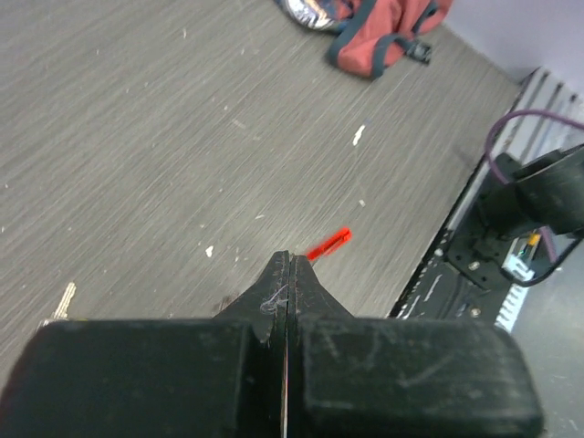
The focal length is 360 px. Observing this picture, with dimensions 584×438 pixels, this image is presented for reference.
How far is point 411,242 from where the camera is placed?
0.424 m

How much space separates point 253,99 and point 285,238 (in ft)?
0.570

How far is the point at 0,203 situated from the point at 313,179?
30.8 centimetres

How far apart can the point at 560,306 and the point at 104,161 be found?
56.5 centimetres

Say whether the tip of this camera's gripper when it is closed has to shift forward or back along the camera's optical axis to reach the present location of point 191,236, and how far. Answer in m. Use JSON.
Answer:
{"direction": "forward", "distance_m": 0.211}

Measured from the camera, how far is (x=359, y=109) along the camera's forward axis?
464mm

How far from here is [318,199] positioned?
409mm

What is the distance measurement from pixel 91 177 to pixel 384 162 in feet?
1.085

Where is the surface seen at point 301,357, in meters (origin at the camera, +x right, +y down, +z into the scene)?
(0.001, 0.015, 0.040)

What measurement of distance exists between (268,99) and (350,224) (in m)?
0.181

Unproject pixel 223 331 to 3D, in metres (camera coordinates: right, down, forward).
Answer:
(-0.007, 0.011, 0.035)

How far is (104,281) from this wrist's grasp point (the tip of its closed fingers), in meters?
0.250

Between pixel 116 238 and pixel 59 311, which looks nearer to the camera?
pixel 59 311

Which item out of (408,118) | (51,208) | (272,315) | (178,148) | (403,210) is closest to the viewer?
(272,315)

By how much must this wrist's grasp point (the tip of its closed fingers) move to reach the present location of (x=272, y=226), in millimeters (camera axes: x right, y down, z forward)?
(-19, -10, 236)

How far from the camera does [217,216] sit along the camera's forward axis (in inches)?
14.69

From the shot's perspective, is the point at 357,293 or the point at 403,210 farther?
the point at 403,210

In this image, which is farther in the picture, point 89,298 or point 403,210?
point 403,210

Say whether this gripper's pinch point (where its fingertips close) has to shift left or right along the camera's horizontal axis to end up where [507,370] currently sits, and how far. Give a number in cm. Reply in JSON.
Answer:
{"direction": "right", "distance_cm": 2.2}

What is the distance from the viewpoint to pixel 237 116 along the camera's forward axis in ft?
1.362

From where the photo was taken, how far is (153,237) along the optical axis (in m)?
0.350

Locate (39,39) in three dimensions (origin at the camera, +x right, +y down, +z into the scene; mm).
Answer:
(-273, -195, 382)

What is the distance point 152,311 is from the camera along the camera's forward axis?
1.084 ft

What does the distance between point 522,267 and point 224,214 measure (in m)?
0.376

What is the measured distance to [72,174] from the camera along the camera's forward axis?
0.348 m

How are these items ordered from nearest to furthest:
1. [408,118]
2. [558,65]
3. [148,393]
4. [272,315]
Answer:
[148,393] < [272,315] < [408,118] < [558,65]

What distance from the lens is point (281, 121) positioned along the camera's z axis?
0.428 meters
